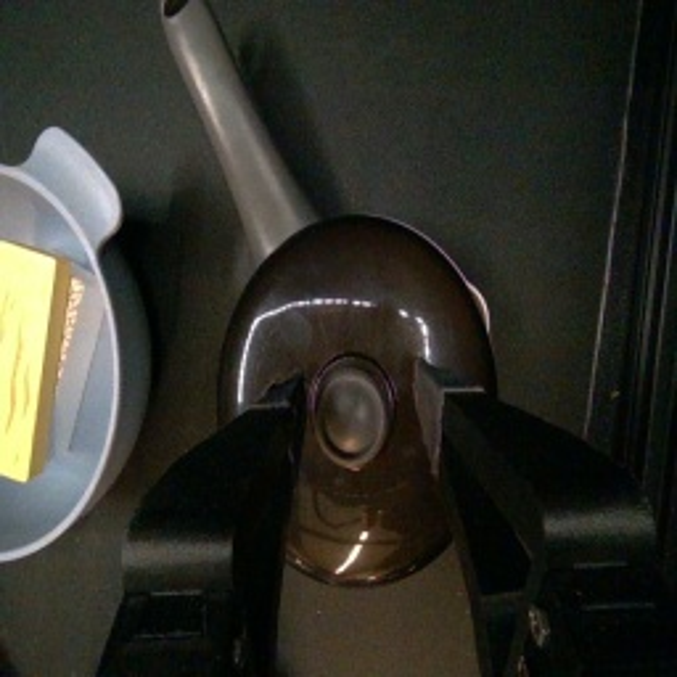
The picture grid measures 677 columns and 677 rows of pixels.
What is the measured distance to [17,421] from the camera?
0.181 m

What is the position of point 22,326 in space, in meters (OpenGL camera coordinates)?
(-0.138, 0.003, -0.179)

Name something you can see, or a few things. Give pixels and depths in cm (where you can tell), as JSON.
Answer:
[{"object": "blue bowl", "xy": [130, 350]}, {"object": "long grey handle", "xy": [236, 133], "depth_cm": 17.7}, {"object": "pot lid", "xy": [360, 308], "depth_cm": 14.5}]

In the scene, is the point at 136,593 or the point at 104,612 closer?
the point at 136,593

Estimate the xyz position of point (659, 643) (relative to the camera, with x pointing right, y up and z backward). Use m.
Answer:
(0.049, -0.035, -0.063)

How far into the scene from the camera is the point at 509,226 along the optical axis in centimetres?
19.4

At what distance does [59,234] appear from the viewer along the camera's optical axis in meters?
0.193

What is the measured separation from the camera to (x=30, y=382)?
18.0 cm

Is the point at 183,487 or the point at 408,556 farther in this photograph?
the point at 408,556

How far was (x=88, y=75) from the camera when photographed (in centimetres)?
20.6

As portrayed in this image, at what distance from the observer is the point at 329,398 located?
134 millimetres

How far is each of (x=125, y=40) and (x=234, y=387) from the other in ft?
0.494

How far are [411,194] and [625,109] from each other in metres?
0.100

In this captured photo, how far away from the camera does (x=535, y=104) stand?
0.190 m

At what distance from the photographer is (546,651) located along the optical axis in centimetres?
7.1

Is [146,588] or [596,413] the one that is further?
[596,413]

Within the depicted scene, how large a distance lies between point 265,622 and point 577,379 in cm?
16.5

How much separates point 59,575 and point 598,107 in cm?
32.2
